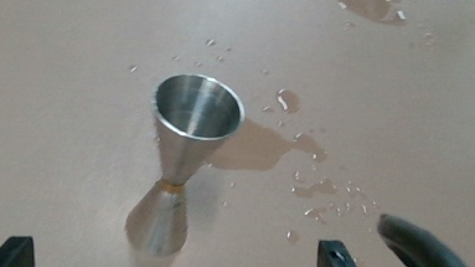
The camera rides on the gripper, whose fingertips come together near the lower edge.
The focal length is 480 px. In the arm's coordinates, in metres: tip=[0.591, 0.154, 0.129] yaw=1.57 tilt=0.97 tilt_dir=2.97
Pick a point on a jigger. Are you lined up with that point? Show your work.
Jigger: at (197, 111)
Where the gripper would land if lowered straight down: below the image
Error right in the image: about 0.014 m
Error up in the image: about 0.109 m
Image right, in the arm's axes = (cos(yaw), sin(yaw)) = (cos(1.57), sin(1.57)) = (0.001, 1.000)
Image up, in the arm's axes = (-sin(yaw), cos(yaw)) = (-1.000, 0.001)
Move = error right * image right + error up * image up = 0.014 * (0.001, 1.000) + 0.109 * (-1.000, 0.001) = (-0.109, 0.014) m
Goal = tip + move = (0.591, 0.154) + (-0.109, 0.014) = (0.482, 0.168) m
Length of the move = sqrt((-0.109)^2 + 0.014^2) = 0.110 m
Lined up (within 0.02 m)? 0.110 >= 0.02, so no
